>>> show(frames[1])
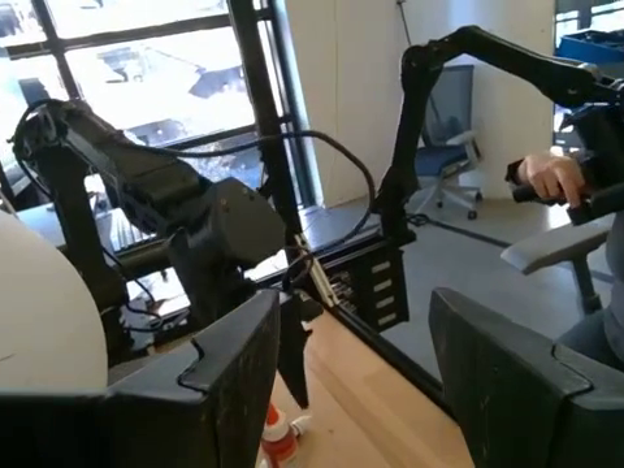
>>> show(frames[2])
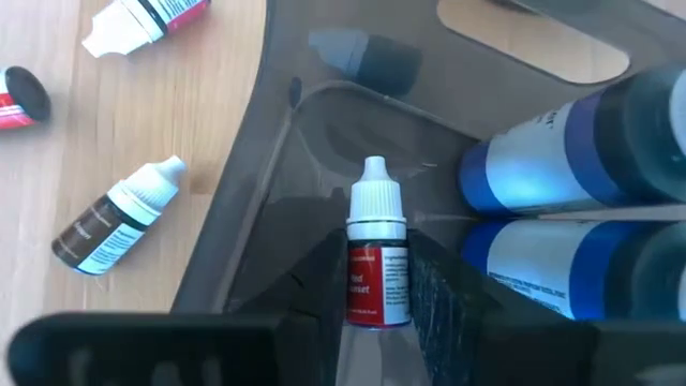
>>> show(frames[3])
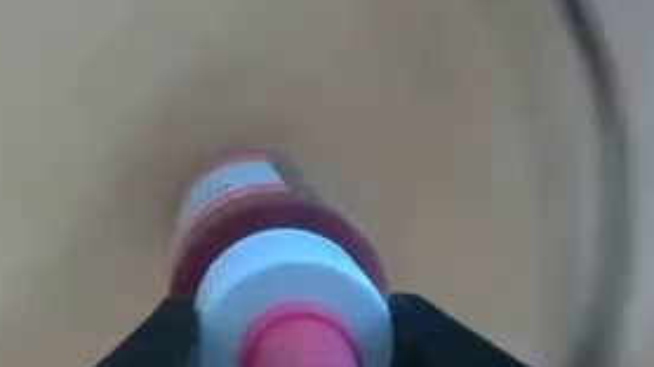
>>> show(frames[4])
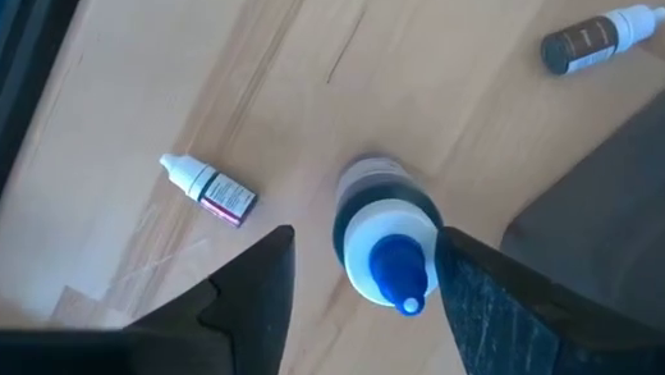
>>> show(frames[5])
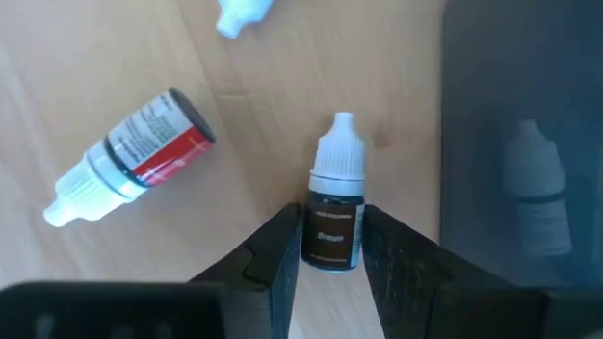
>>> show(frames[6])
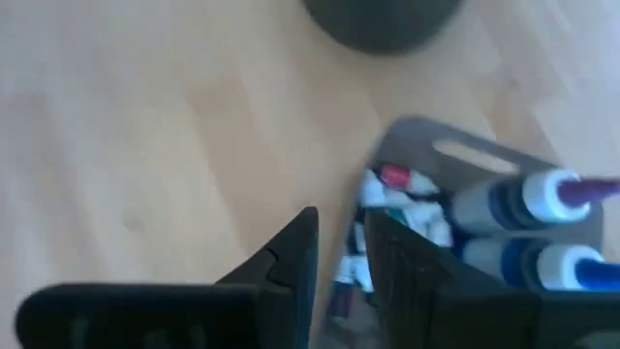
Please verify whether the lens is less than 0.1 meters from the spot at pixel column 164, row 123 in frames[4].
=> No.
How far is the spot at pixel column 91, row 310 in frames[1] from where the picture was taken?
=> 0.22 meters.
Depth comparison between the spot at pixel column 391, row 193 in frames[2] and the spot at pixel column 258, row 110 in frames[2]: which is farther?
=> The spot at pixel column 258, row 110 in frames[2].
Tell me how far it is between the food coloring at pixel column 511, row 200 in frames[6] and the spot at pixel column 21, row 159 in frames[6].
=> 0.34 meters.
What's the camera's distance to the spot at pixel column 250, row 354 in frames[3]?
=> 0.10 meters.
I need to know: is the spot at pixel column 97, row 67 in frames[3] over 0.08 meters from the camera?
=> Yes.
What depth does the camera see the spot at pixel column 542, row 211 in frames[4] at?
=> 0.20 meters.
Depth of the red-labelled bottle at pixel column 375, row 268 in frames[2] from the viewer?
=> 0.09 meters.
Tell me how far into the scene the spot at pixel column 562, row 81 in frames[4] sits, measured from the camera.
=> 0.19 meters.
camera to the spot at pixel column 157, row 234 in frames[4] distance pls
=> 0.21 meters.
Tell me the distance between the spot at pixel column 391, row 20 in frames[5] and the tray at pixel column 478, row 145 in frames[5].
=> 0.06 meters.
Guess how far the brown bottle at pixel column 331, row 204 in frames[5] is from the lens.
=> 0.09 meters.
